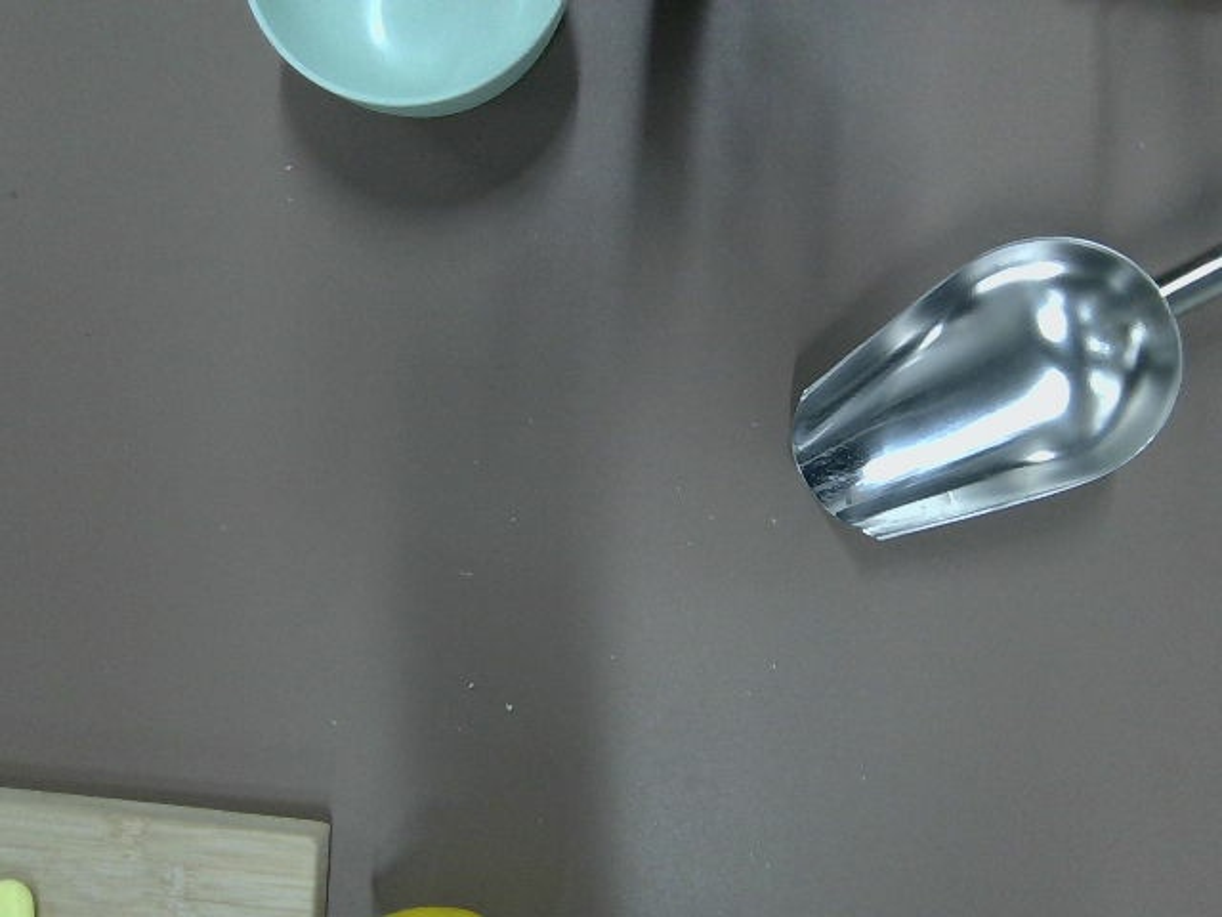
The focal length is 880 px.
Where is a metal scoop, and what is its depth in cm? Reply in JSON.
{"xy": [1028, 373], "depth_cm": 35.2}
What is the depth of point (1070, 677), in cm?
37.5
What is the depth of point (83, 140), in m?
0.41
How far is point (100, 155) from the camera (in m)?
0.41
